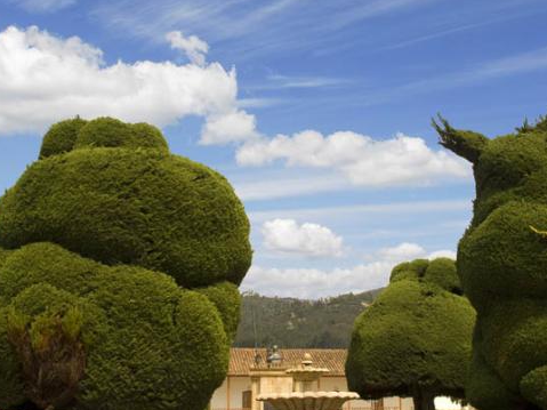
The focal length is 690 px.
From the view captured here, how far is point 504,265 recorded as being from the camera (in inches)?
578

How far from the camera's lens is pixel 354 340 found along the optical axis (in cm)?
2367

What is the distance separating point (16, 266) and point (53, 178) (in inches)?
71.9

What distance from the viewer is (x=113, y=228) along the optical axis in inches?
521

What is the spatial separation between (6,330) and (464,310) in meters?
15.7

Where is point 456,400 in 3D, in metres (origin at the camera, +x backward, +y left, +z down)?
(-24.22, -6.48, 6.93)

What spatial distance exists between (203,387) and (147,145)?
17.5 ft

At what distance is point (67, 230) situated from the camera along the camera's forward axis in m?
13.3

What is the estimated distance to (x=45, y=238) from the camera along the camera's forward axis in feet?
44.8

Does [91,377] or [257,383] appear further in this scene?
[257,383]

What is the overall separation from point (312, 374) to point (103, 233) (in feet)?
57.5

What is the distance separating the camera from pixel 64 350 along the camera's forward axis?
40.1 feet

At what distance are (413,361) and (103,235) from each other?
12.5m

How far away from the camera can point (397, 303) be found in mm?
23334

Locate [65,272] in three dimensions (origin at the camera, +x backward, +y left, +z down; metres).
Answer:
(-12.92, 3.78, 1.23)

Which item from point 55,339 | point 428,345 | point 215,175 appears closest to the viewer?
point 55,339

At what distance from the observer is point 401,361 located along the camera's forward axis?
870 inches

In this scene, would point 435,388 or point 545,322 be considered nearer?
point 545,322

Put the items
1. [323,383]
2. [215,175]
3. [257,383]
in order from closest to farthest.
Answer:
[215,175], [257,383], [323,383]

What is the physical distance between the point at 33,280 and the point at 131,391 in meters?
2.68

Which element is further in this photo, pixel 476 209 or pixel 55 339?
pixel 476 209

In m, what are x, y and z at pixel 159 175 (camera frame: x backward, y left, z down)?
(-13.77, 2.23, -0.58)

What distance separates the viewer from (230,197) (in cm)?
1435
